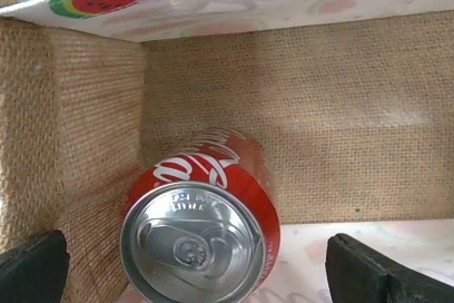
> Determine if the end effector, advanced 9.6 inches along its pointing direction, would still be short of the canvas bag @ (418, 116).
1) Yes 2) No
2
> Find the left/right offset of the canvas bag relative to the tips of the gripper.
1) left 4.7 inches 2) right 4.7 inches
2
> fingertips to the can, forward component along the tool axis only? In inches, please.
0.2 inches.
